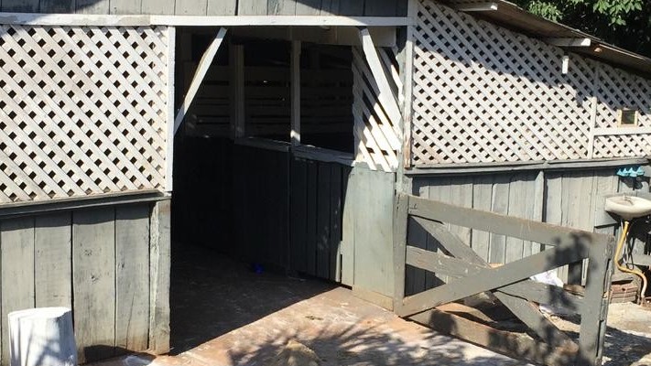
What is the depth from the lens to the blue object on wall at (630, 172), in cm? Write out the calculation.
Opposite edges: (616, 172), (644, 172)
Real size across the line of sight ≈ 31.4 cm
Size in pixels = 644 - 616 = 28 px
Focal length ≈ 1030 px
Depth = focal length · real size / size in pixels = 1030 · 31.4 / 28 = 1155.1 cm
